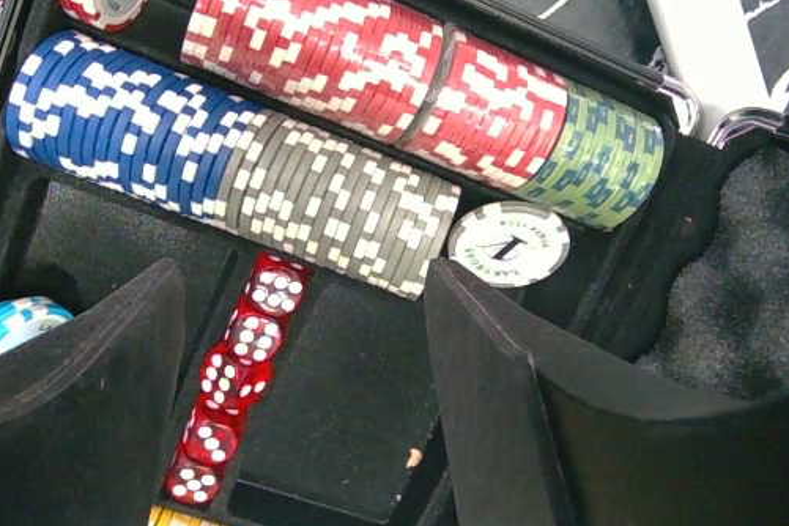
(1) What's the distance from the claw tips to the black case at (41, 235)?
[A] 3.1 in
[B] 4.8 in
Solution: [B]
